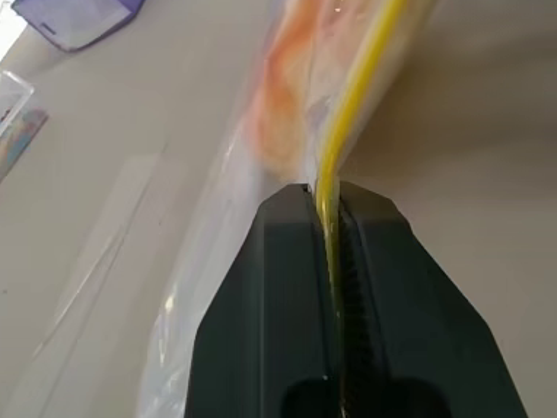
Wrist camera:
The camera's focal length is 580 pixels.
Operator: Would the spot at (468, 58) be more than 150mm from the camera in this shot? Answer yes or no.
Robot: yes
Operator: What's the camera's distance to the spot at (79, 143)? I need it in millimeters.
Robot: 352mm
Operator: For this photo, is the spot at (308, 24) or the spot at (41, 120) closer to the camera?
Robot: the spot at (308, 24)
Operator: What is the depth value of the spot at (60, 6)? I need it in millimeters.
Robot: 412mm
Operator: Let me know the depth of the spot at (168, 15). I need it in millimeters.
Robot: 383mm
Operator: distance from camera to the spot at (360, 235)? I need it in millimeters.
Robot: 77mm
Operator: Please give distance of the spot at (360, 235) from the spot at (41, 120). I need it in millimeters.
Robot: 378mm
